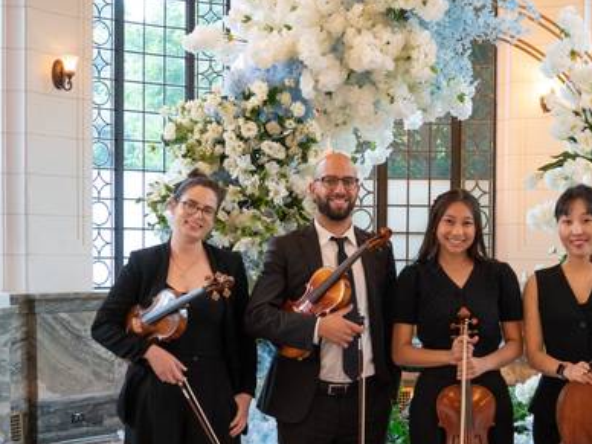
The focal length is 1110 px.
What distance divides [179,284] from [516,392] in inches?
94.6

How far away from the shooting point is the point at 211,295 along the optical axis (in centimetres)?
389

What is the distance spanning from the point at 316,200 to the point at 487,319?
0.73m

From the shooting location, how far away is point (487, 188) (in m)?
9.94

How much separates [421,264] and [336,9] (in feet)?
3.87

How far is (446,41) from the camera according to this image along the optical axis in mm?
4752

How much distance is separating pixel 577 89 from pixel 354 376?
1461 mm

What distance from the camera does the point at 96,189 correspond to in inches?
363

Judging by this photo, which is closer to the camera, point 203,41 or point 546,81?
point 203,41

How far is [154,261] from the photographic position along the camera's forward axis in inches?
158

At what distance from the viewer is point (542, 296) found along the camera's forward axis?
3.82m

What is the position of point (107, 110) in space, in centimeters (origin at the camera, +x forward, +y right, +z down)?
(927, -153, -91)

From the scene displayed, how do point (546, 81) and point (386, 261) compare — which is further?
point (546, 81)

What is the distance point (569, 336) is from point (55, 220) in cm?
558

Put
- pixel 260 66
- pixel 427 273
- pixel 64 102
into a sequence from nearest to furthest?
1. pixel 427 273
2. pixel 260 66
3. pixel 64 102

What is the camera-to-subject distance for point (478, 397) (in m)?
3.64

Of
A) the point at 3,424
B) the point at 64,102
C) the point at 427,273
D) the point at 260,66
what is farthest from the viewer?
the point at 64,102

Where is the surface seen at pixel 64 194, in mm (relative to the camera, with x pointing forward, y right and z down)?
(8655, -1759, -206)

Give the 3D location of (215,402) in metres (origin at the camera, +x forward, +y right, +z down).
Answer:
(3.97, -0.28, 0.64)

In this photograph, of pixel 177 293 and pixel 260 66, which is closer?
pixel 177 293

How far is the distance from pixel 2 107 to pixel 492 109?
13.9 ft

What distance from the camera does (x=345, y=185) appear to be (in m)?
3.91

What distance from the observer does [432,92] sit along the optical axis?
15.7 feet
